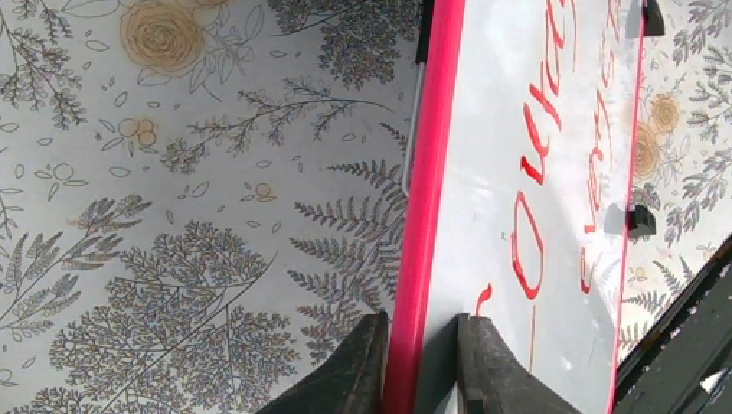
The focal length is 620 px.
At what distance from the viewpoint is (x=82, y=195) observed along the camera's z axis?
317 mm

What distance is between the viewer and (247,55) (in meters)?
0.35

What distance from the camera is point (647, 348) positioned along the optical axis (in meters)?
0.43

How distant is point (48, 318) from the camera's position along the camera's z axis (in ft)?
1.00

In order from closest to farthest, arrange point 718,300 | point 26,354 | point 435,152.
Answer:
point 435,152 < point 26,354 < point 718,300

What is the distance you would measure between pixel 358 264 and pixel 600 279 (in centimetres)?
13.6

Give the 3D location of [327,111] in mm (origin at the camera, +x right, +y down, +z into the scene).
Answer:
(-21, -54, 365)

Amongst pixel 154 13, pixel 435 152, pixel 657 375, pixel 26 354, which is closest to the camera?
pixel 435 152

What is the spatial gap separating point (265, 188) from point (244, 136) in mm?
30

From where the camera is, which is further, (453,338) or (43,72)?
(43,72)

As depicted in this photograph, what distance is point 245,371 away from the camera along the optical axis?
33.2 cm

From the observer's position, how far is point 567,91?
0.748 ft

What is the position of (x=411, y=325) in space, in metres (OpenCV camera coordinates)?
(0.009, 0.024, 0.122)

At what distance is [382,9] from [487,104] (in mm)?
248

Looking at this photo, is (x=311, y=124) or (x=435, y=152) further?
(x=311, y=124)

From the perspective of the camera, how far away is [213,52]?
347 millimetres

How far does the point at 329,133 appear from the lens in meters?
0.36

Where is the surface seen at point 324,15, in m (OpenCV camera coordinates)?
(-0.022, -0.110, 0.371)

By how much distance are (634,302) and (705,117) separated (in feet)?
0.55

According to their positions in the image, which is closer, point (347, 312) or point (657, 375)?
point (347, 312)

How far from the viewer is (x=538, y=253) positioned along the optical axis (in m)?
0.20

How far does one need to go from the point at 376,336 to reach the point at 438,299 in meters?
0.02

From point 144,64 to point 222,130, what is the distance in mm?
49
